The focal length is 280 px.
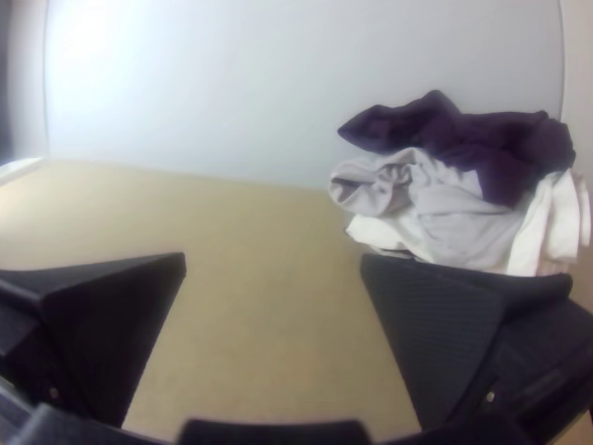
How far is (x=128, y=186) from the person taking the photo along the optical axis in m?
0.531

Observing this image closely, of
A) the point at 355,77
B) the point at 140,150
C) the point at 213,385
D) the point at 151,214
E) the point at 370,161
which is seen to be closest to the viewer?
the point at 213,385

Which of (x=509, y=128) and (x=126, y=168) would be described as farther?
(x=126, y=168)

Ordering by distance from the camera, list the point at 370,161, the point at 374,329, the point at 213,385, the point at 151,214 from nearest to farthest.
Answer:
the point at 213,385 < the point at 374,329 < the point at 370,161 < the point at 151,214

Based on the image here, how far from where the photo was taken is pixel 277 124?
642 millimetres

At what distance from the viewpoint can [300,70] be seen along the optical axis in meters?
0.575

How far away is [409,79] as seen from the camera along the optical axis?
1.751ft

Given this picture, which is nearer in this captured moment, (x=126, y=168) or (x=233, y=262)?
(x=233, y=262)

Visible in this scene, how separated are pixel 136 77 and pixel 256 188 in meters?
0.536

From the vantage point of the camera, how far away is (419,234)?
0.274 meters

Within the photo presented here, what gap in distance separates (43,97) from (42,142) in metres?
0.229

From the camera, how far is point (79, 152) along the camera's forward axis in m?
0.843

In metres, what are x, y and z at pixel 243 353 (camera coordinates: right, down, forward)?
(-0.043, 0.114, 0.222)

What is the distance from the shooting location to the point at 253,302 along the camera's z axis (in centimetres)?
28.0

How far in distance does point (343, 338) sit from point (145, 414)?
0.596ft

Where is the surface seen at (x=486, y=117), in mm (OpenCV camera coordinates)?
(189, -95, 217)

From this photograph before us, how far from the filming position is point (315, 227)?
0.431m

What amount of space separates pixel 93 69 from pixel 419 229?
3.456ft

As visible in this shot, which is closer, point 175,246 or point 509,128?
point 509,128

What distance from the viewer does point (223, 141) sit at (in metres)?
0.691

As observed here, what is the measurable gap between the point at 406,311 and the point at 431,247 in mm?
195

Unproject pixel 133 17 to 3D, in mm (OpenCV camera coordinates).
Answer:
(-487, -604, 575)

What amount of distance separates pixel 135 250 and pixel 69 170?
1.785 ft
